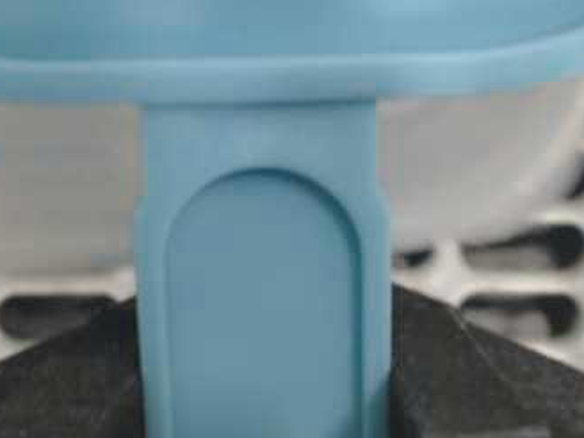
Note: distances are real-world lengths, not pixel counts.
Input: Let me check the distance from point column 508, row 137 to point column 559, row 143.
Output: 0.4 inches.
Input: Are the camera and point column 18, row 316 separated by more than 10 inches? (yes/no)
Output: No.
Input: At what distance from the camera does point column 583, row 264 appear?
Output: 8.3 inches.
